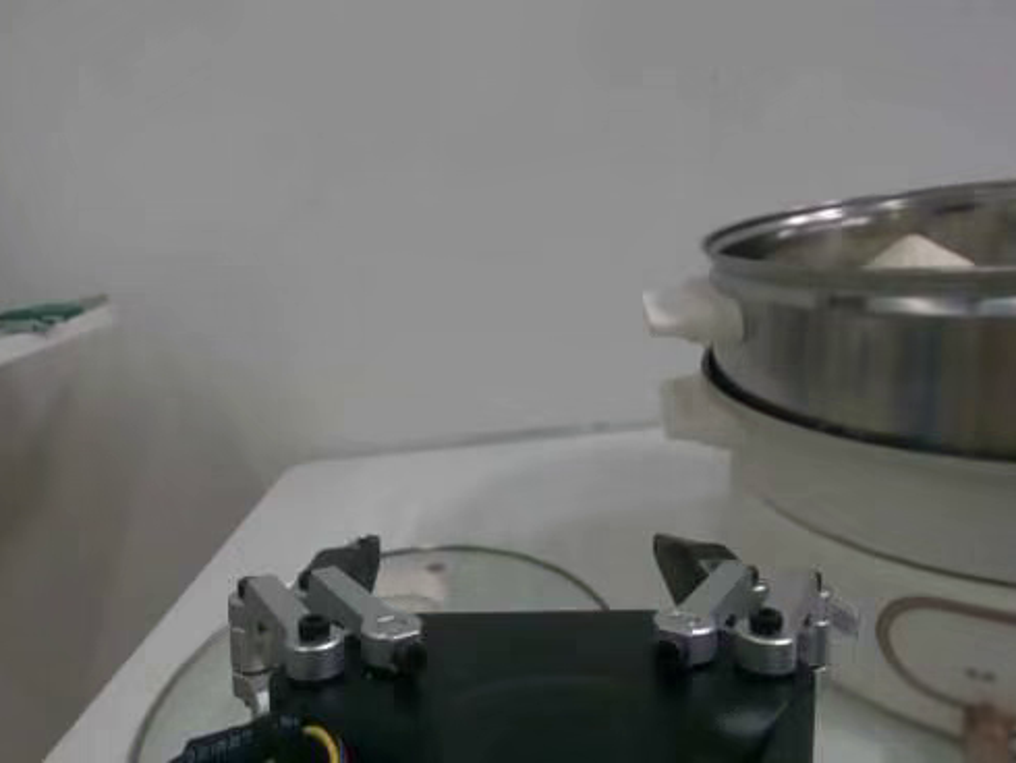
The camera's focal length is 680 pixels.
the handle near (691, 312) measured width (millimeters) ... 47
